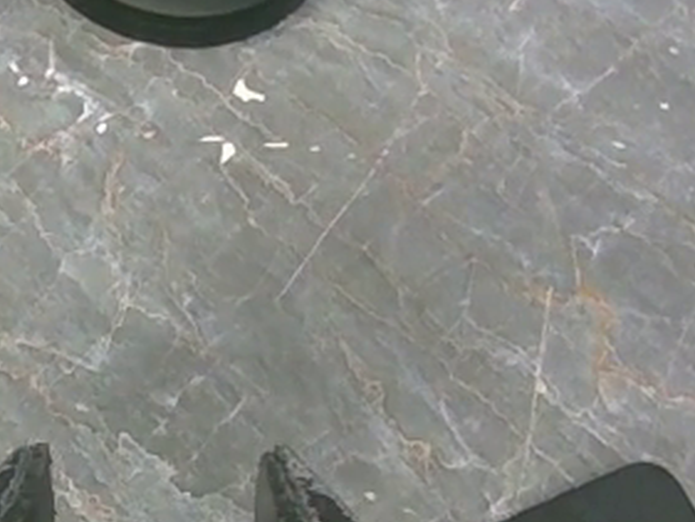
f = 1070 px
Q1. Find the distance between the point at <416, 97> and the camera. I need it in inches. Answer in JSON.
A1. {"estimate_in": 15.4}

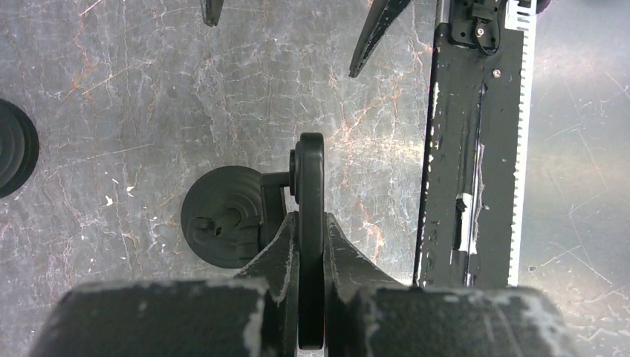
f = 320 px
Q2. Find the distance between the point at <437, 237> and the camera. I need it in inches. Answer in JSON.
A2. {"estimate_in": 15.2}

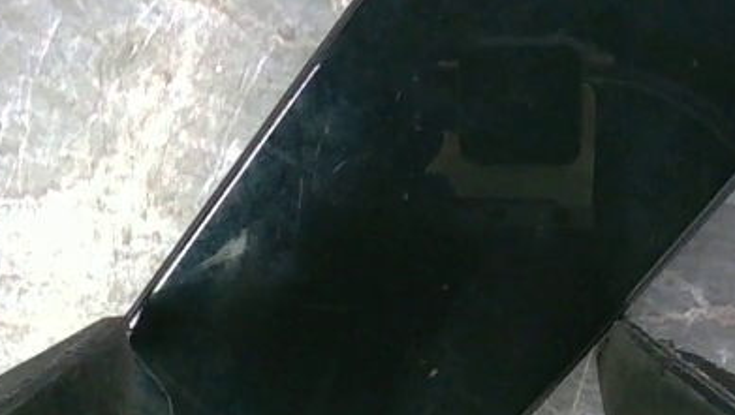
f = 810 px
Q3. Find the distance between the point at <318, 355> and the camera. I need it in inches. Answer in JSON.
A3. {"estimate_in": 6.0}

